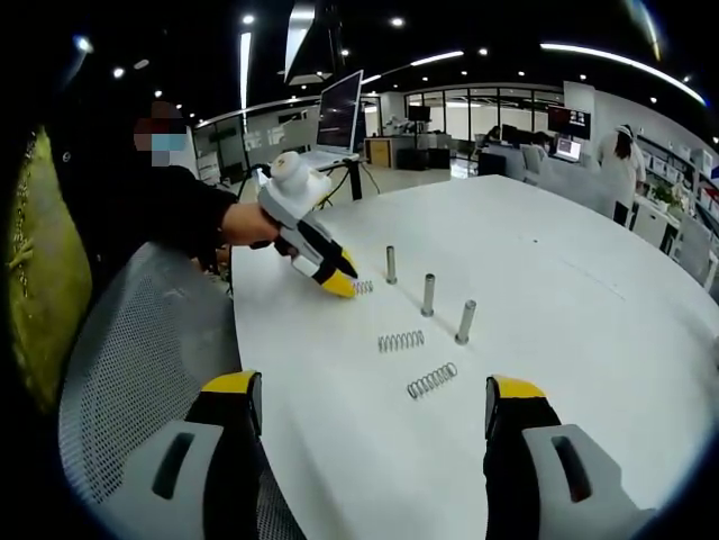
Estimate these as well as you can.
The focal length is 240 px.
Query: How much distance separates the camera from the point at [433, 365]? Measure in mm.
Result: 238
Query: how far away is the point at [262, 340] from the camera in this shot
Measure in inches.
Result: 11.2
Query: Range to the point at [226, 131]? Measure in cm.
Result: 437.4
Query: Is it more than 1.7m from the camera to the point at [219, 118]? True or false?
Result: True
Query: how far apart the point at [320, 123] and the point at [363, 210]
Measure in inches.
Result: 16.6
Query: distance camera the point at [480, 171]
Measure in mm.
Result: 4009
